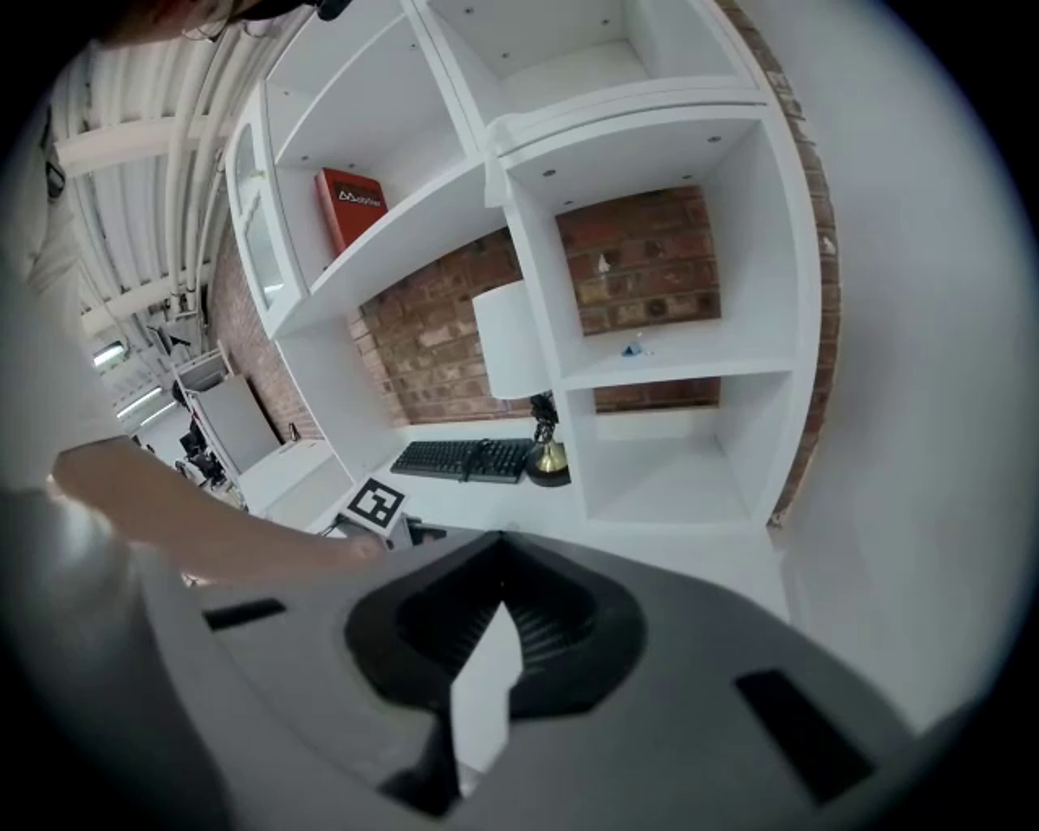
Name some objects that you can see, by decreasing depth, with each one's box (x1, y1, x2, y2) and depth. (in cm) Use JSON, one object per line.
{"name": "black keyboard", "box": [391, 440, 534, 484], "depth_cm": 56.3}
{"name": "table lamp", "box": [472, 281, 570, 487], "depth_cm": 36.2}

